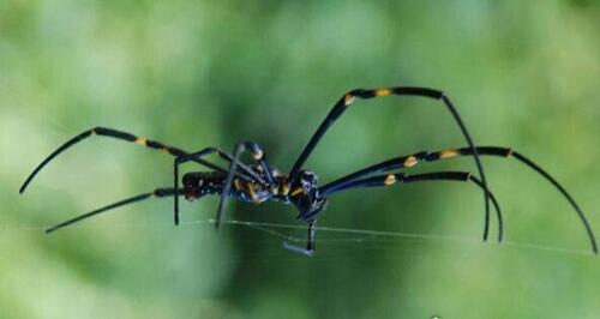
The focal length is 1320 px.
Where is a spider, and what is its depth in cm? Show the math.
Position in the image: (307, 182)
Edge pixels: (24, 182), (547, 173)
Size in pixels = √((547 − 24)² + (182 − 173)²) = 523 px
True size ≈ 10.8 cm
Depth = focal length × true size / size in pixels = 1320 × 10.8 / 523 = 27.3 cm
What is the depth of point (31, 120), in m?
0.355
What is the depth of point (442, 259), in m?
0.359
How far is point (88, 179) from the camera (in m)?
0.358
